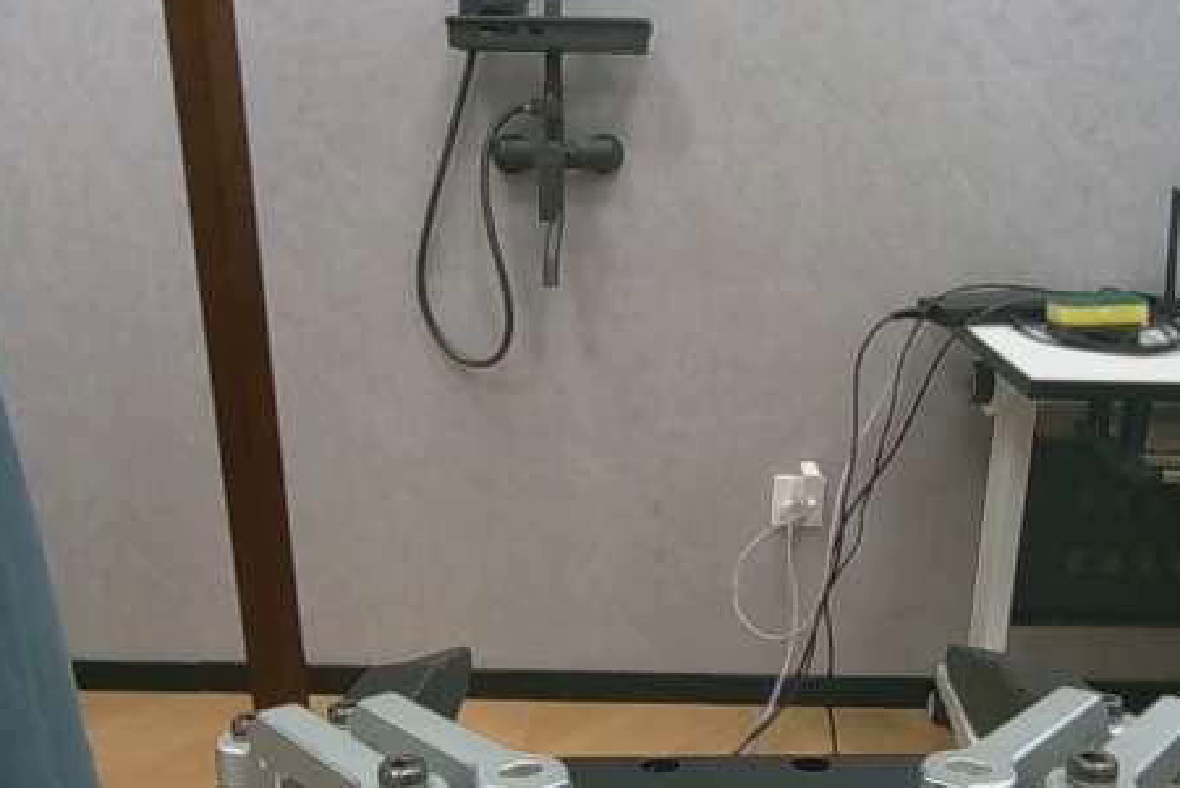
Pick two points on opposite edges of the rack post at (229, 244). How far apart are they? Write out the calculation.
Real size ≈ 4.8 cm
Endpoints: (194, 249), (257, 241)
Size in pixels = √((257 − 194)² + (249 − 241)²) = 64 px
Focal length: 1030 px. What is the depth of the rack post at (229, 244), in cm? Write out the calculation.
Distance from the camera = focal length × real size ÷ size in pixels = 1030 × 4.8 ÷ 64 = 77.2 cm
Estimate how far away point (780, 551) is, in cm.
174.9
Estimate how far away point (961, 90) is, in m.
1.522
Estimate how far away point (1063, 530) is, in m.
1.518
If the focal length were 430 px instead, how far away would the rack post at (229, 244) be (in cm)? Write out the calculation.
Distance from the camera = focal length × real size ÷ size in pixels = 430 × 4.8 ÷ 64 = 32.2 cm
